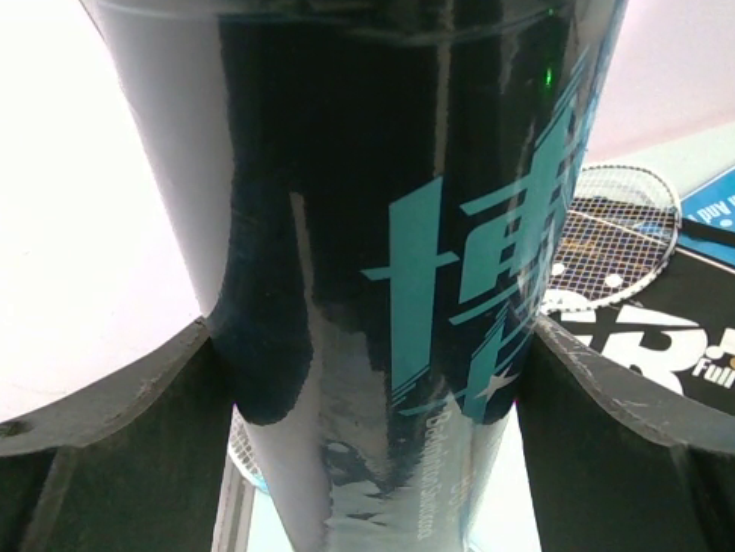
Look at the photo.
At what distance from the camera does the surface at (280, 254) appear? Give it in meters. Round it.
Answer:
0.08 m
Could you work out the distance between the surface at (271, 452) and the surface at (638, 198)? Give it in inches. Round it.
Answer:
25 in
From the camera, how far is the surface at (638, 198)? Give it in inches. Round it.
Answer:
26 in
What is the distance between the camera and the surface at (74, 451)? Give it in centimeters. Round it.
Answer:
7 cm
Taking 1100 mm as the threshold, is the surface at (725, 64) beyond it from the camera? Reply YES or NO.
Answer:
NO
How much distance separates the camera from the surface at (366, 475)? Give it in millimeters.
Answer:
125 mm
